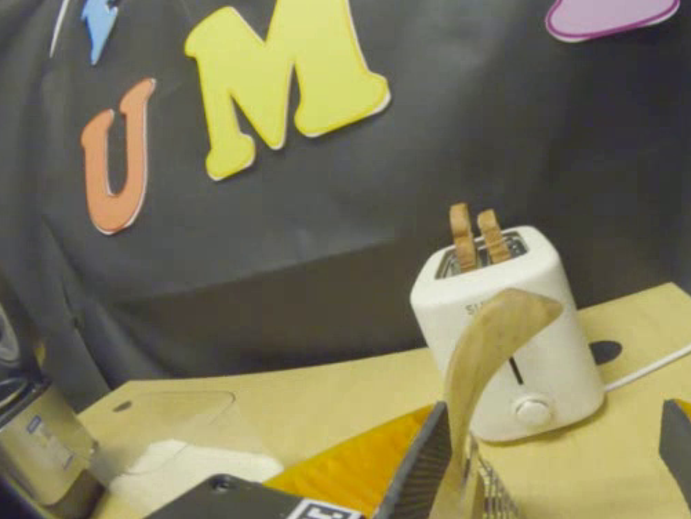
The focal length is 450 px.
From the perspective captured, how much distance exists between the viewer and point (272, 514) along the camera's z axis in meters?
0.084

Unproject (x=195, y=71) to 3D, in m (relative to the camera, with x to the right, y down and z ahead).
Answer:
(-0.304, -0.354, 0.721)

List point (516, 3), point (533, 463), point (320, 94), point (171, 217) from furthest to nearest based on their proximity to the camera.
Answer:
point (171, 217), point (320, 94), point (516, 3), point (533, 463)

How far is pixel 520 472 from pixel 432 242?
0.350 m

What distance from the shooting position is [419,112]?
1.700 feet

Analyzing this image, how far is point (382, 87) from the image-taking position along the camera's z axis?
1.754ft

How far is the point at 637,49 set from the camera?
375 mm

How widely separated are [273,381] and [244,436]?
20.4 cm

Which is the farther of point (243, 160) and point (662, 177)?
point (243, 160)

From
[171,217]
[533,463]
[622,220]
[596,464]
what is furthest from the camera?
[171,217]

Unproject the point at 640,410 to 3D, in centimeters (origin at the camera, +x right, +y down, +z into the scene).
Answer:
(22.2, 14.4, 28.8)

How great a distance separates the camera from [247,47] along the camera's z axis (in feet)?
2.105

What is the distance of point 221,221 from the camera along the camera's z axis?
2.420ft

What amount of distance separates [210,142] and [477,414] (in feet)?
2.033

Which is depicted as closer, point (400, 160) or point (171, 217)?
point (400, 160)

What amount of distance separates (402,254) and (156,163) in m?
0.540

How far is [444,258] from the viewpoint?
481 mm

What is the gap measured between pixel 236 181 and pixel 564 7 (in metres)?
0.537

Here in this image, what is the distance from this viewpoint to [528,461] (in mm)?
300

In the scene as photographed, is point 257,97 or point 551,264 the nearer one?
point 551,264

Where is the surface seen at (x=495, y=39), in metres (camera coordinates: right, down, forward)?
(0.148, -0.285, 0.442)

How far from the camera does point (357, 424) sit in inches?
19.27

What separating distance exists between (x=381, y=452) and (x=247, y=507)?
51 millimetres
